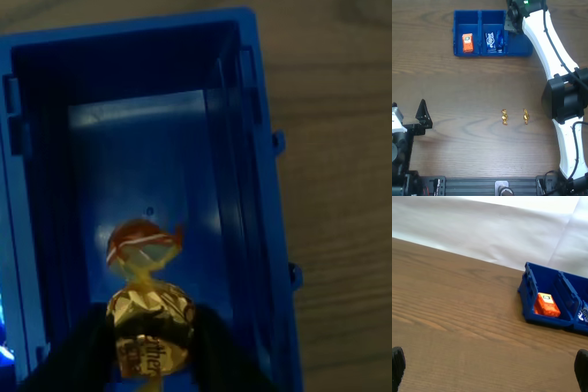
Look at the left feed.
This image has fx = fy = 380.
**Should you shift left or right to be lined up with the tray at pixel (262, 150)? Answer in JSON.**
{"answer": "right"}

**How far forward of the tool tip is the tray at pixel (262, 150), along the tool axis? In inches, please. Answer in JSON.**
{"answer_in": 2.3}

